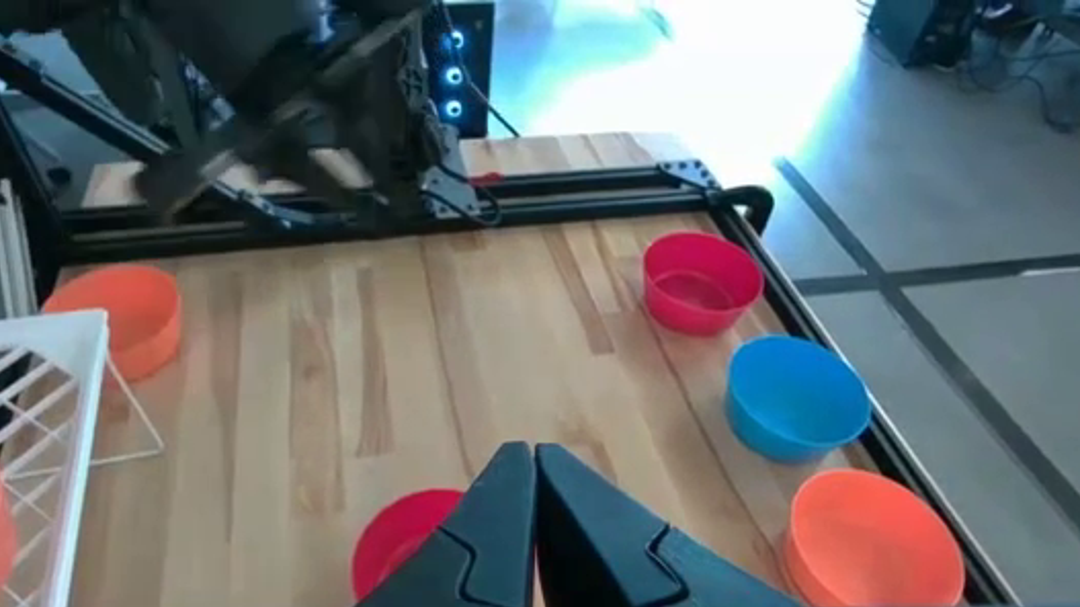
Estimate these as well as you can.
The physical width of the blue mini bowl near 796,398 comes out to 4.7 inches.
When the blue mini bowl near 796,398 and the red mini bowl near 703,279 are compared by camera distance, the farther is the red mini bowl.
